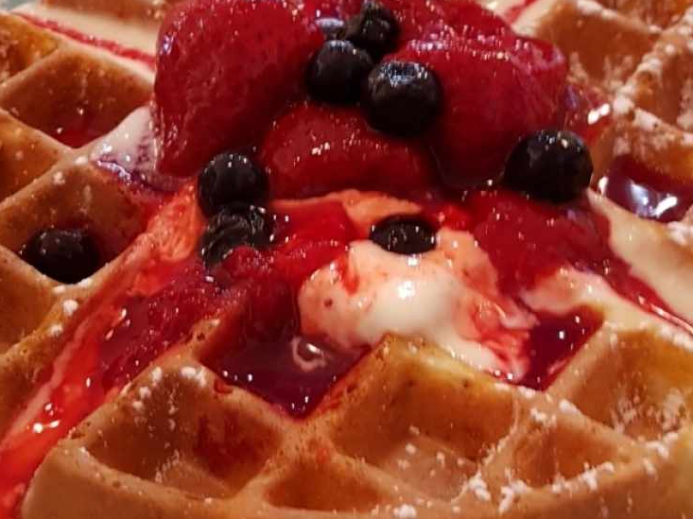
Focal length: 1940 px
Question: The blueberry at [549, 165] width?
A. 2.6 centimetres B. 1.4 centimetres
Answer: B

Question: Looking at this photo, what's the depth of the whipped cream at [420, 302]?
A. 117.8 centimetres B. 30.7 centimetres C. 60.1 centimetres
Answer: B

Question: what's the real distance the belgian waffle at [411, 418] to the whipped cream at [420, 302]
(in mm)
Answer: 18 millimetres

